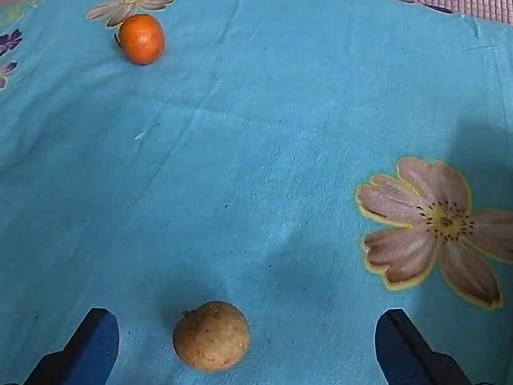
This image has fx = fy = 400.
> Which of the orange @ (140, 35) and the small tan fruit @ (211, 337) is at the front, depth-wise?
The small tan fruit is nearer the lens.
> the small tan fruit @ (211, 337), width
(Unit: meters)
roughly 0.027 m
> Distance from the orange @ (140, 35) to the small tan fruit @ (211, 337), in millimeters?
~205 mm
